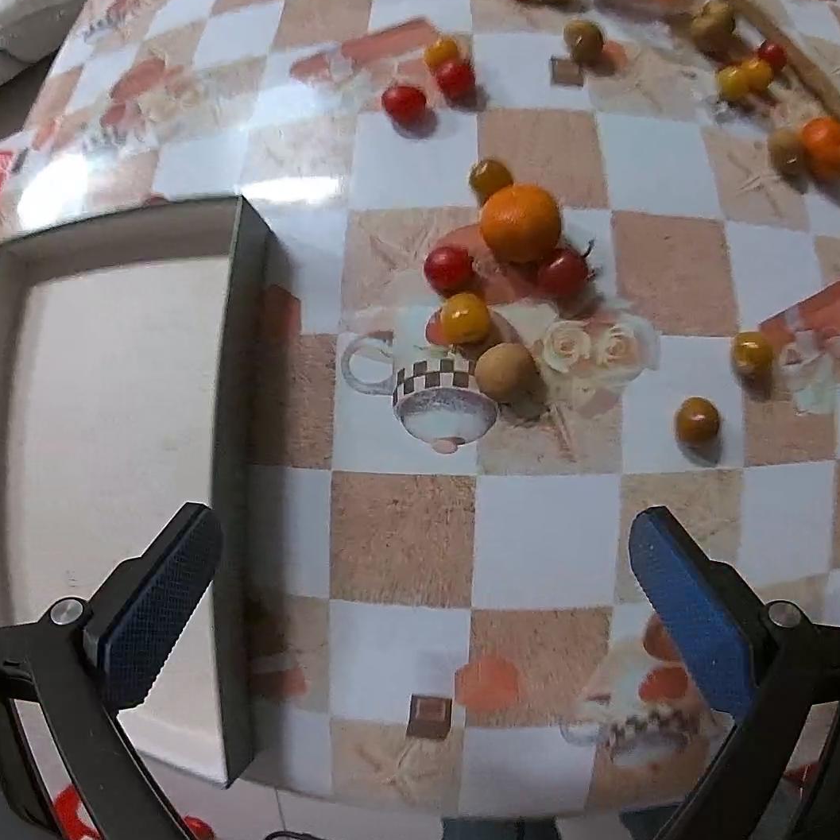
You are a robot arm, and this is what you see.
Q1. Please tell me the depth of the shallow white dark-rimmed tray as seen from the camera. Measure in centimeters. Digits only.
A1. 24.0

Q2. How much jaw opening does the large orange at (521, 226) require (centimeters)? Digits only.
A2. 3.5

